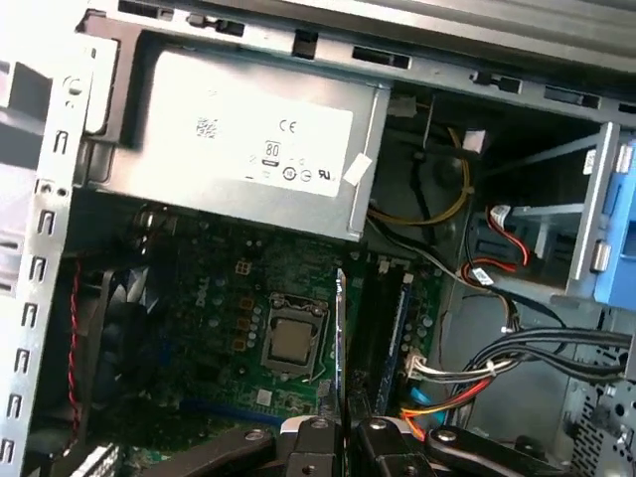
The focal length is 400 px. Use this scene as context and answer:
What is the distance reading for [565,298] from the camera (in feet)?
0.648

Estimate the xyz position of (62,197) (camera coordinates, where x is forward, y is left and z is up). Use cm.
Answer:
(18.2, 11.8, 2.2)

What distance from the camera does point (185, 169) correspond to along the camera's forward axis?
19.4cm

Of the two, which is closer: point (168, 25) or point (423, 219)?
point (168, 25)

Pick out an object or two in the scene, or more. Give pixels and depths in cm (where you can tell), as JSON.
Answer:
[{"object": "ram", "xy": [341, 338]}, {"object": "processor socket", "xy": [289, 340], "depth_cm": 33.5}]

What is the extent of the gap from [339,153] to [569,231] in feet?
0.684

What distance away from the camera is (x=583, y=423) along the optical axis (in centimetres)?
34.3

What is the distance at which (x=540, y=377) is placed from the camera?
36.4 centimetres

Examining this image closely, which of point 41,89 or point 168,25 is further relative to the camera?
point 41,89

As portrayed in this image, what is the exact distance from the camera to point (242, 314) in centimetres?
33.9

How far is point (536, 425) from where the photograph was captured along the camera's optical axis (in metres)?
0.366

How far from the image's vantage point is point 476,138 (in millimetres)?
196

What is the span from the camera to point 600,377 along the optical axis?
239 mm

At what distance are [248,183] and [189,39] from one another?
7.2 cm

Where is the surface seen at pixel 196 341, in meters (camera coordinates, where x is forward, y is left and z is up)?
(0.341, 0.104, -0.084)

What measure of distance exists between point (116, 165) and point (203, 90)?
5.6 centimetres

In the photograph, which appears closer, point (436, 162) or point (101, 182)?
point (101, 182)
